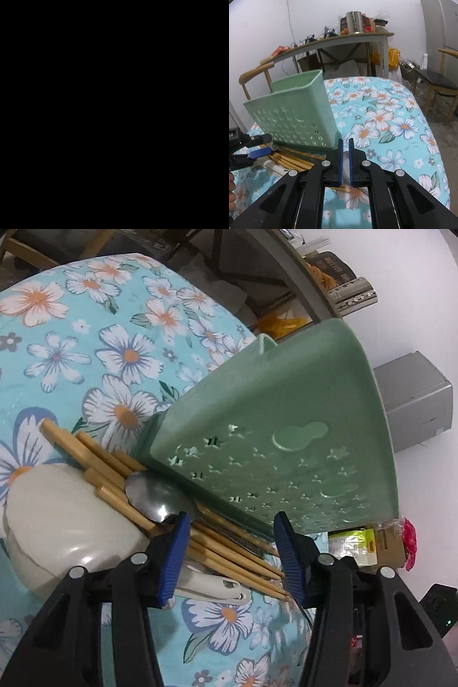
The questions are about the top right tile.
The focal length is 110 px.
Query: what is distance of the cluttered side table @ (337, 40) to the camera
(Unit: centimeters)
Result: About 54.1 centimeters.
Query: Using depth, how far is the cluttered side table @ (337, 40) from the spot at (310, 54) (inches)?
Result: I get 45.5 inches.
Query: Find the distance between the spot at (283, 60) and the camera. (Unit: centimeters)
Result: Roughly 121.4 centimeters from the viewpoint.
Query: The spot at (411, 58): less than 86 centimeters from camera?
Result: No.
